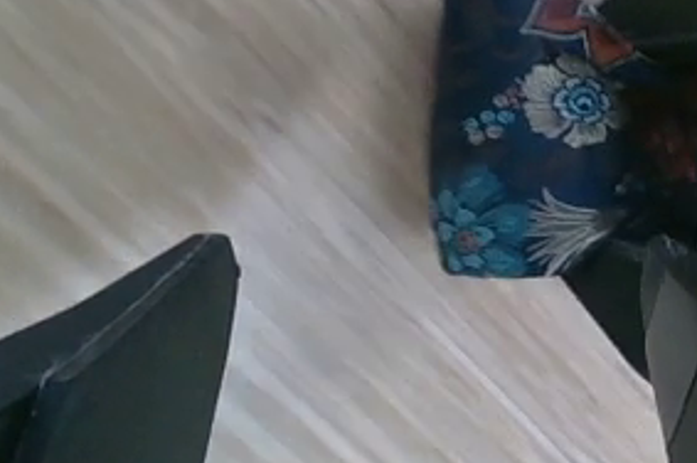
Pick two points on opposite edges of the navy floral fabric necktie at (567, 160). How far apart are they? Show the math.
Real size ≈ 5.4 cm
Edge pixels: (557, 274), (582, 1)
Size in the image = √((582 - 557)² + (274 - 1)²) = 274 px
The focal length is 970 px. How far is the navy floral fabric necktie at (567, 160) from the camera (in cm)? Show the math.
Distance from the camera = focal length · real size / size in the image = 970 · 5.4 / 274 = 19.1 cm
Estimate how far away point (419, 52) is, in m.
0.223
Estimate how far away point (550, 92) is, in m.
0.189
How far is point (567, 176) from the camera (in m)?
0.187
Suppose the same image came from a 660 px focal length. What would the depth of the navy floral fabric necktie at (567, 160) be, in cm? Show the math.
Distance from the camera = focal length · real size / size in the image = 660 · 5.4 / 274 = 13.0 cm
